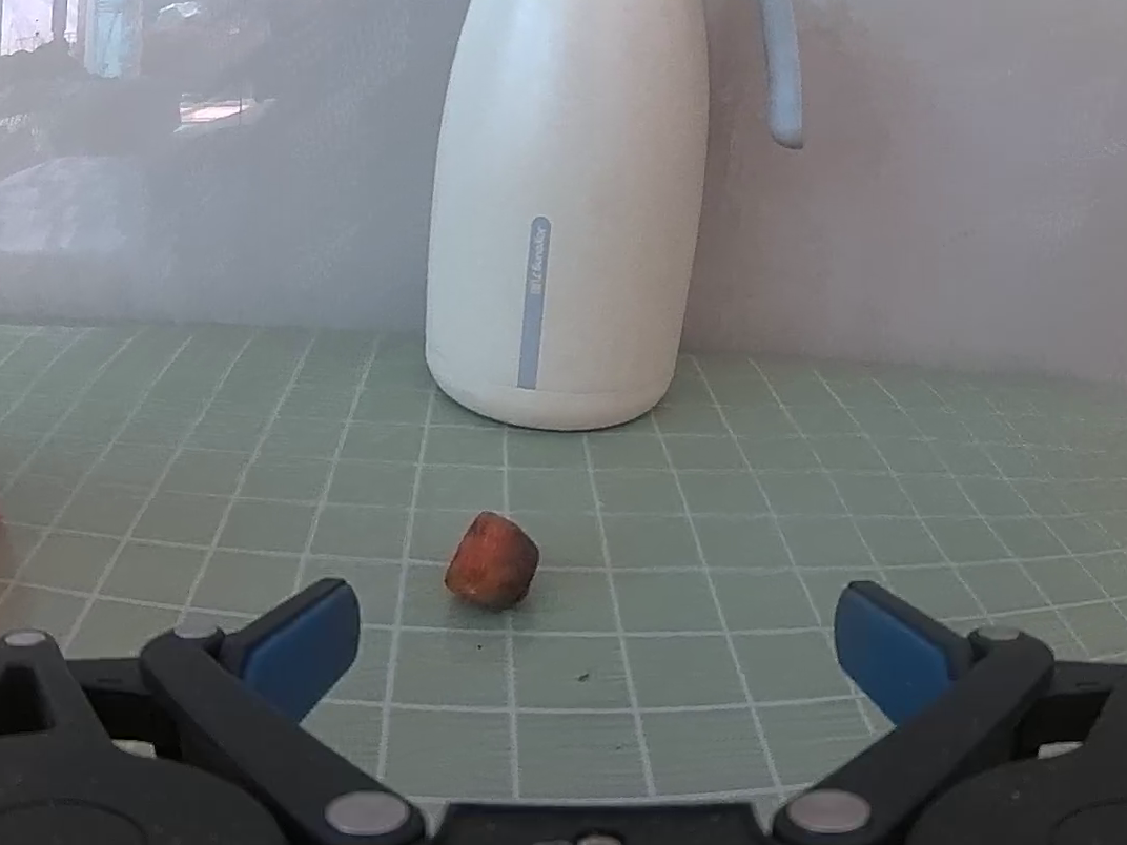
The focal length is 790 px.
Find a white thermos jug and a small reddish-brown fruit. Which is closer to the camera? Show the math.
White thermos jug: pixel (578, 153), depth ≈ 30.8 cm
Small reddish-brown fruit: pixel (494, 563), depth ≈ 23.6 cm
Compare the depths: 23.6 < 30.8
Closer: small reddish-brown fruit
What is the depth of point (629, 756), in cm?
20.2
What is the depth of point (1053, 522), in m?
0.335
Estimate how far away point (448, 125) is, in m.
0.331
